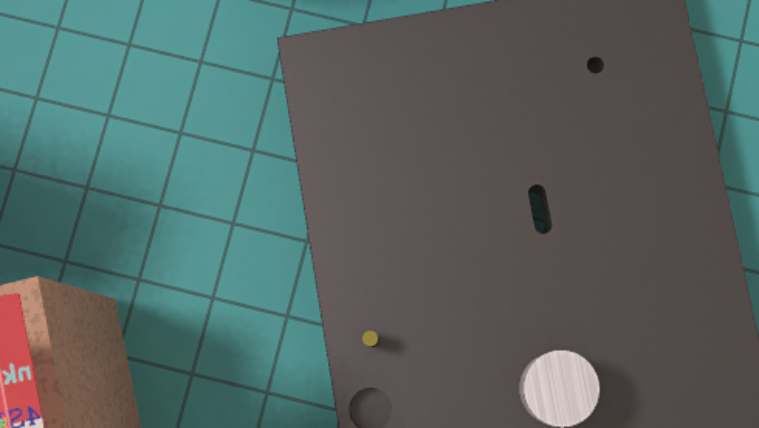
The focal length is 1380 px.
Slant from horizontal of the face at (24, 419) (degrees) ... 37°
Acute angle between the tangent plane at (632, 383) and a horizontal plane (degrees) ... 0°
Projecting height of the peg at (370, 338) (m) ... 0.02 metres
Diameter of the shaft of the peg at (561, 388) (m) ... 0.03 metres
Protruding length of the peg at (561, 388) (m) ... 0.03 metres
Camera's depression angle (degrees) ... 82°
